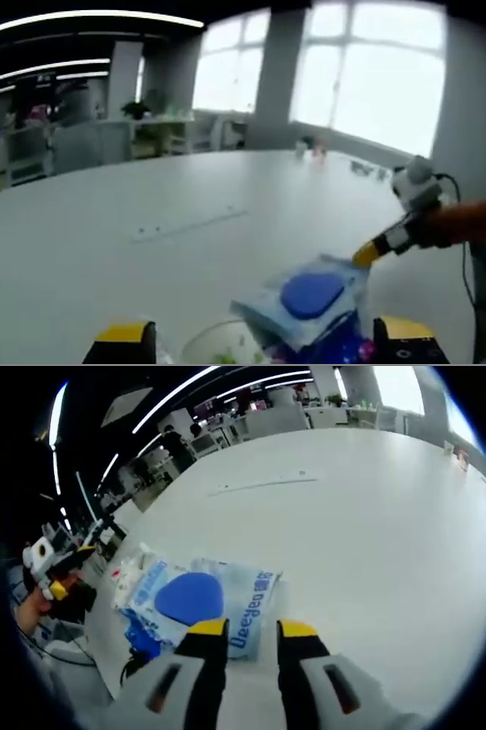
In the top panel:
Operator: Could you estimate how far the wipes pack at column 309, row 300 is from the camera in m? Format: JSON
Robot: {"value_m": 0.26}
Operator: Is the spot at pixel column 181, row 322 or the spot at pixel column 177, row 291 the nearer one? Format: JSON
Robot: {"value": "spot at pixel column 181, row 322"}
Operator: How far is the spot at pixel column 381, row 163 from me, looking through this camera in m? Format: JSON
Robot: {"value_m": 2.16}
